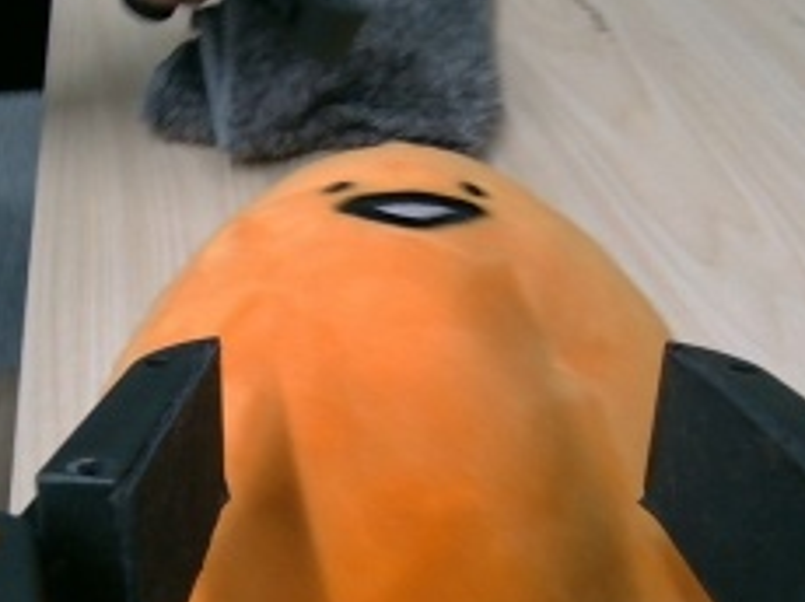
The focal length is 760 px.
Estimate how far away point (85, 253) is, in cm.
29.0
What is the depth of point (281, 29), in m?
0.30
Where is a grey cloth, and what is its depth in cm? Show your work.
Location: (246, 99)
Edges: (167, 62), (493, 51)
Size in pixels = √((493 - 167)² + (62 - 51)²) = 326 px
True size ≈ 14.2 cm
Distance from the camera = focal length · true size / size in pixels = 760 · 14.2 / 326 = 33.1 cm
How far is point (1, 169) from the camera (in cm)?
143.9
